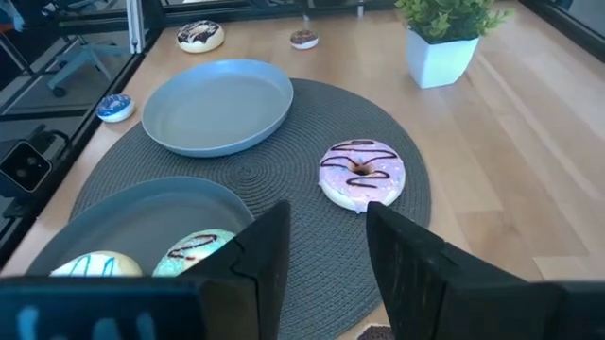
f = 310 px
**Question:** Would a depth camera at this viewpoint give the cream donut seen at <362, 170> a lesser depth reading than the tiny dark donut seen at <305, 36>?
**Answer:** yes

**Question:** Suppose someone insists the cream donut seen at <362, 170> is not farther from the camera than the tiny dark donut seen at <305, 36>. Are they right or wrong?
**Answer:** right

